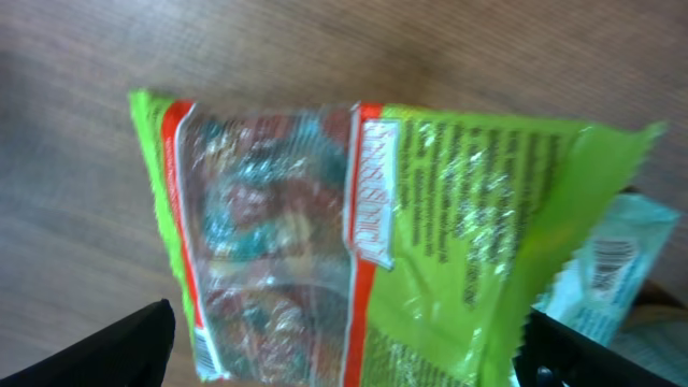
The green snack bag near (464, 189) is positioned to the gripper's right.
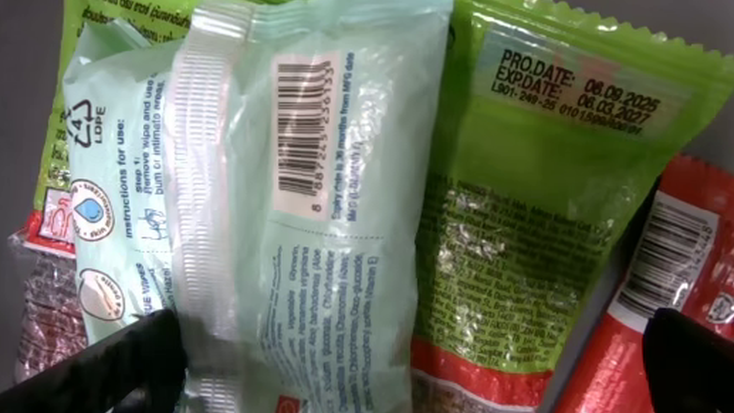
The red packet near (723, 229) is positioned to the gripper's right.
